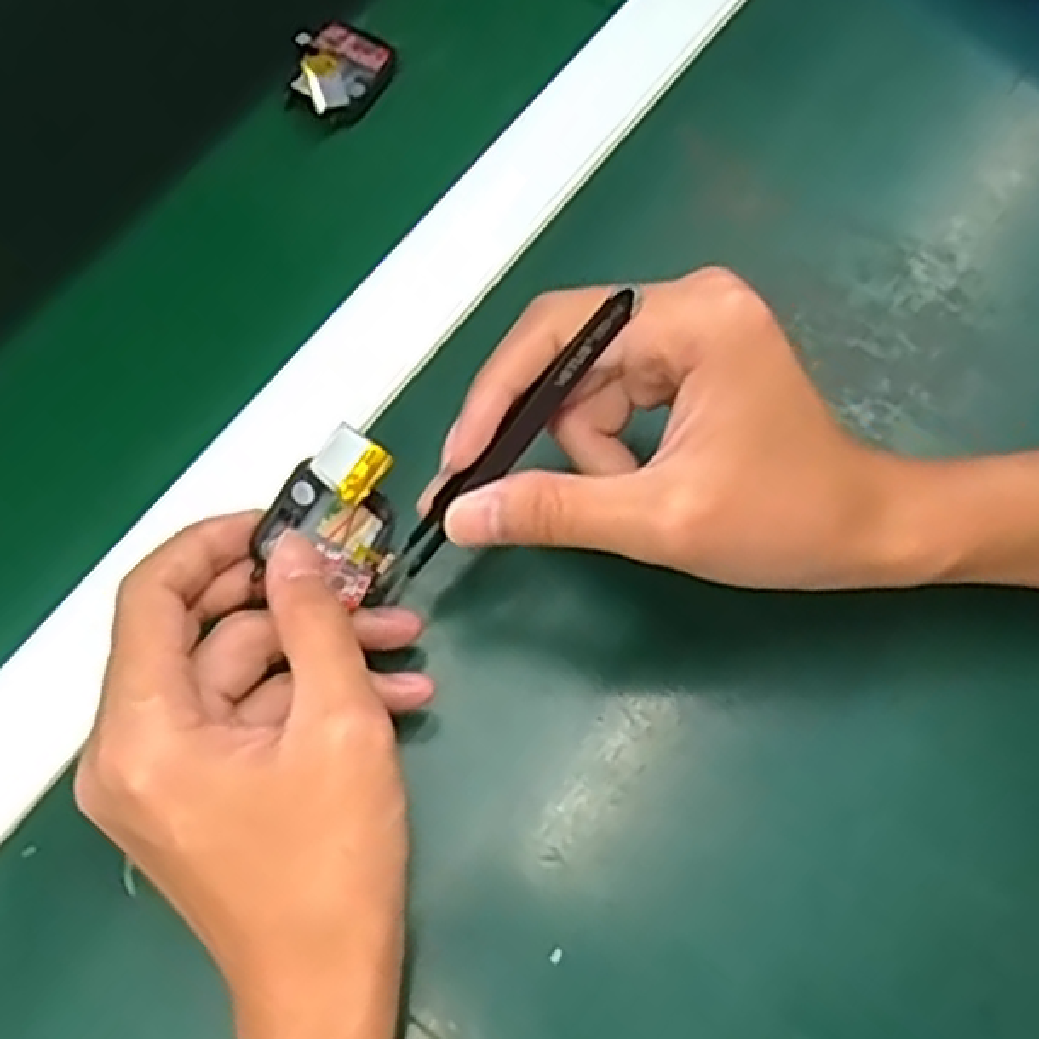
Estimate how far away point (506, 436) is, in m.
0.303
